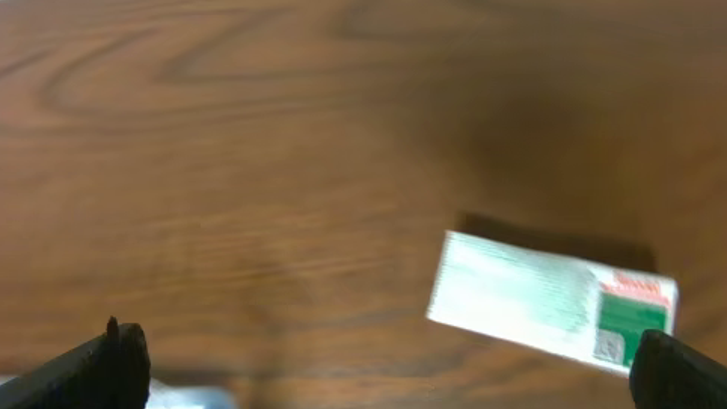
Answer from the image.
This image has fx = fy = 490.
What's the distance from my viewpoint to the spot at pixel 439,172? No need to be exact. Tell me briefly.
About 31 centimetres from the camera.
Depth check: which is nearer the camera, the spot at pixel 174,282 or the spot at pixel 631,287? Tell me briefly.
The spot at pixel 631,287 is nearer the lens.
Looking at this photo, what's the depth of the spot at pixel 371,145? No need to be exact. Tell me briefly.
33 centimetres, roughly.
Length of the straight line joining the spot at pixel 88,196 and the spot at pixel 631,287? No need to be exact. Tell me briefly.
About 35 centimetres.
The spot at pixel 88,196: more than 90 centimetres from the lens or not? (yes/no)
no
